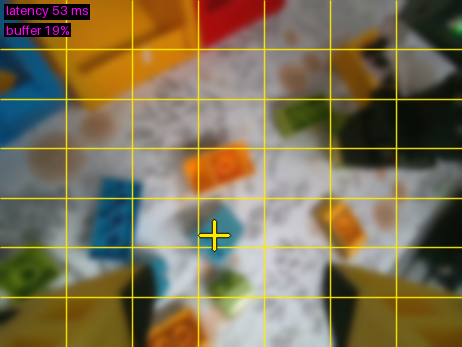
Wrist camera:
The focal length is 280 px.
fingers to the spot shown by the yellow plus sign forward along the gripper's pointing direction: 11.5 cm
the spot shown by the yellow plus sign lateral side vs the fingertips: left
